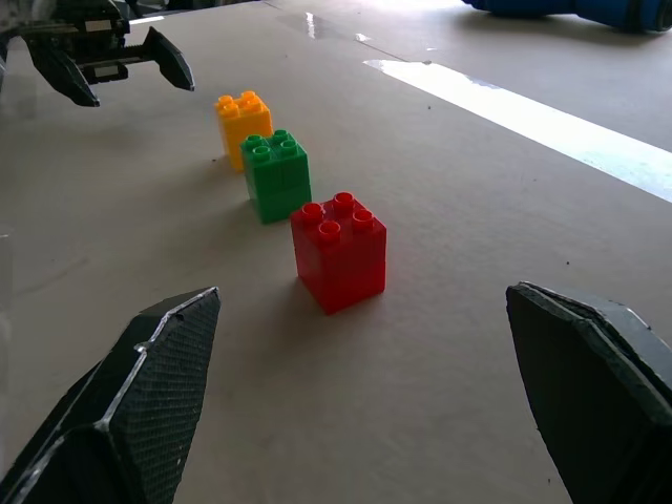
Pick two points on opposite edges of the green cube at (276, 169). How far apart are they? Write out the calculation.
Actual size ~ 4.5 cm
Opposite edges: (270, 137), (286, 217)
Size in pixels = sqrt((286 - 270)**2 + (217 - 137)**2) = 82 px
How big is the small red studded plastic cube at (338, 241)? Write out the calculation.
Actual size ~ 4.6 cm
Opposite edges: (326, 202), (358, 301)
Size in pixels = sqrt((358 - 326)**2 + (301 - 202)**2) = 104 px
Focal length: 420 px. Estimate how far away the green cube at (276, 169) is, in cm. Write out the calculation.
Depth = focal length * actual size / size in pixels = 420 * 4.5 / 82 = 23.0 cm
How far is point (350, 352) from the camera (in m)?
0.169
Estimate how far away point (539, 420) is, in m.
0.083
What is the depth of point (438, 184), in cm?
25.7
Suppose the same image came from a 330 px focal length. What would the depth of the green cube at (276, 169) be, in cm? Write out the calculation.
Depth = focal length * actual size / size in pixels = 330 * 4.5 / 82 = 18.1 cm
